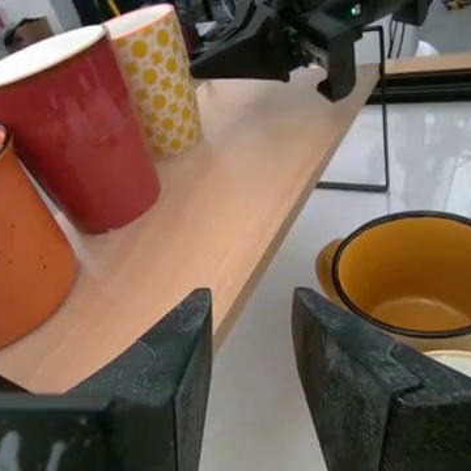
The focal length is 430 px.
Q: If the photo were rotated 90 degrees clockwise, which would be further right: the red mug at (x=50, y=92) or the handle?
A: The red mug
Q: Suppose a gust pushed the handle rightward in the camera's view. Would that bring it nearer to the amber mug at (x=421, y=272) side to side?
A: Yes
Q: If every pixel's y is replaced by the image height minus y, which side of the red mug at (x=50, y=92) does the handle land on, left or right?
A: Right
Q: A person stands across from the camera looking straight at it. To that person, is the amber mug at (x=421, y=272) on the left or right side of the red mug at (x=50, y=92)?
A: Left
